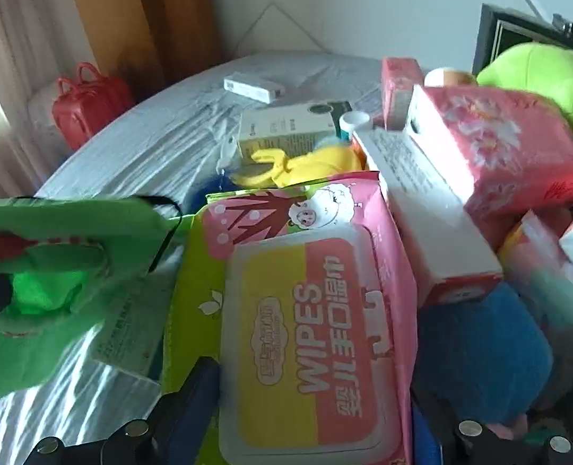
### How far back from the lens is the spot at (384, 445)? Measure in metres.
approximately 0.08 m

### Can the camera see the wipes pack right now? (yes/no)
yes

